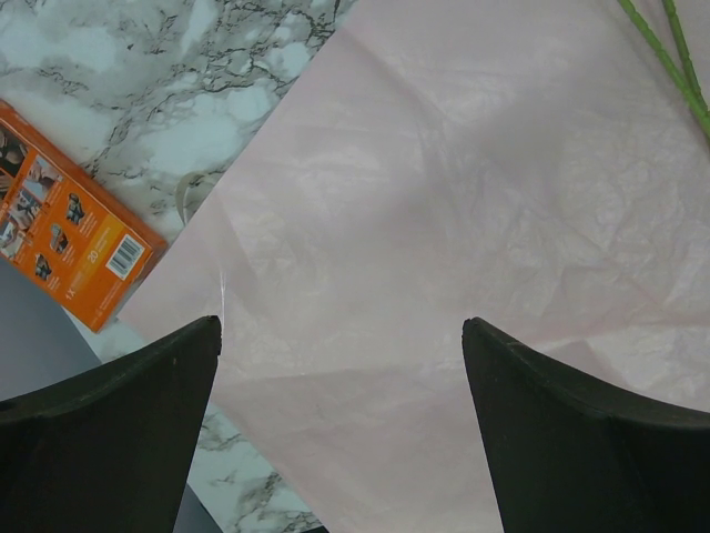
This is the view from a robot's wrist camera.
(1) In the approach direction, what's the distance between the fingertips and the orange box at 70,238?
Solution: About 15.4cm along the axis.
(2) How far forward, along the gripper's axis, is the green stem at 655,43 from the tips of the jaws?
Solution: The green stem at 655,43: 18.7cm.
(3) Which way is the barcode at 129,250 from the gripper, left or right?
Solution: The barcode at 129,250? left.
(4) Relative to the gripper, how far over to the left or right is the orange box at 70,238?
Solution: 21.8cm left to line up with the orange box at 70,238.
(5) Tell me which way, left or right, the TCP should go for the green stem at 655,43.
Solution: Confirmed: right.
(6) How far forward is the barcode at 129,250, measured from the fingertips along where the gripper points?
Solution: Around 14.4cm forward.
